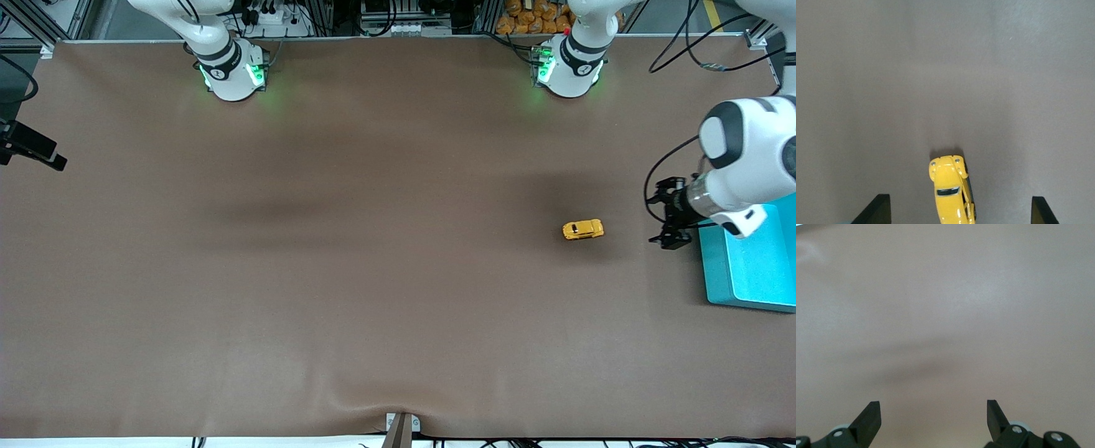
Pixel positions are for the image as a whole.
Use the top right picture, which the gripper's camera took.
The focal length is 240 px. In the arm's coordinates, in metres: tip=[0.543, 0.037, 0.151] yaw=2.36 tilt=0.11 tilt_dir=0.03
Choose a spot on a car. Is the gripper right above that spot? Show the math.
Car: pixel (952, 192)
Going straight down, the gripper lands at: (977, 146)
Gap right in the image ≈ -0.031 m
Gap up in the image ≈ -0.053 m
Image right, in the arm's axes = (cos(yaw), sin(yaw)) = (cos(2.36), sin(2.36)) = (-0.710, 0.704)
Image up, in the arm's axes = (-sin(yaw), cos(yaw)) = (-0.704, -0.710)
Move = gap right * image right + gap up * image up = -0.031 * (-0.710, 0.704) + (-0.053) * (-0.704, -0.710) = (0.059, 0.016) m
Target = tip + move = (0.543, 0.037) + (0.059, 0.016) = (0.602, 0.053) m
Distance to move = sqrt(0.059^2 + 0.016^2) = 0.061 m
Lined up (within 0.02 m)? 0.061 >= 0.02, so no
